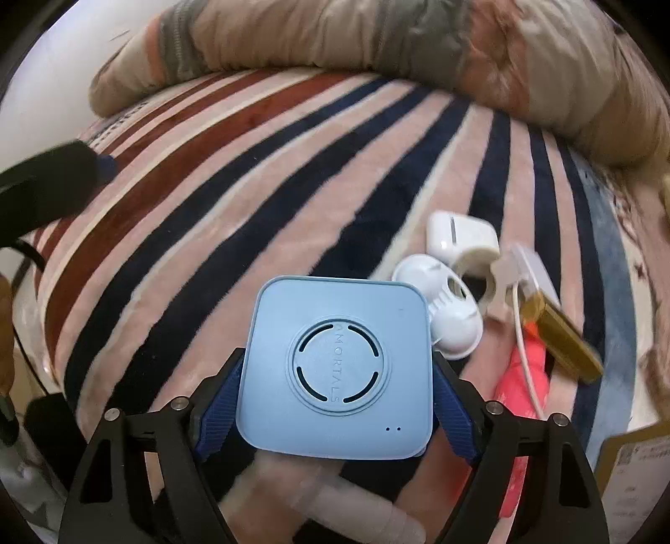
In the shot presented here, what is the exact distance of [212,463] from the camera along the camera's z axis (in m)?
0.098

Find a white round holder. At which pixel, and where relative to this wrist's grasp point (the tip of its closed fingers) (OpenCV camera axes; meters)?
(444, 309), offset (0.055, -0.024, -0.007)

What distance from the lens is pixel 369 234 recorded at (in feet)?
0.542

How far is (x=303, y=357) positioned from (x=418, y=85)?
47.7 centimetres

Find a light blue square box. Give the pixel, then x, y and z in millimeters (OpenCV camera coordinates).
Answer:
[336,372], at (0, 34, 97)

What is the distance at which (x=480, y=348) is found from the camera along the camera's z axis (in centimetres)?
12.7

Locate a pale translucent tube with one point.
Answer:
(355,509)

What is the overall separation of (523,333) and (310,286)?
12.3 centimetres

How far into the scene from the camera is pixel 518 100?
0.255 m

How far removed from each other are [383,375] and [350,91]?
391mm

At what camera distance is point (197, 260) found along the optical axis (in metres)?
0.158

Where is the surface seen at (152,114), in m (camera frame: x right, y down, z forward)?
(-0.371, -0.347, 0.334)

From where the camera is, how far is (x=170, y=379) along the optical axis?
0.393 feet

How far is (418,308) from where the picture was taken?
110 mm

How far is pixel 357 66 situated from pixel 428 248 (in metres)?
0.434

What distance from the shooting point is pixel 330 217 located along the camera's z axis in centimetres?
17.3

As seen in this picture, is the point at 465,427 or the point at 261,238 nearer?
the point at 465,427

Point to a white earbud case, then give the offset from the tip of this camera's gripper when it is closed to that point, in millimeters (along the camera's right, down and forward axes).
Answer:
(461, 238), offset (76, -65, 13)

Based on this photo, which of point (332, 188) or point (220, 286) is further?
point (332, 188)

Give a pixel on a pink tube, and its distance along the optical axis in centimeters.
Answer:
(519, 378), 10.0 centimeters

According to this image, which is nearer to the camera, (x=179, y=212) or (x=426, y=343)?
(x=426, y=343)

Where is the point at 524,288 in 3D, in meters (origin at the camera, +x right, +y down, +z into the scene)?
(0.115, 0.002, 0.126)

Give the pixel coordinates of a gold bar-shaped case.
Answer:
[560, 339]
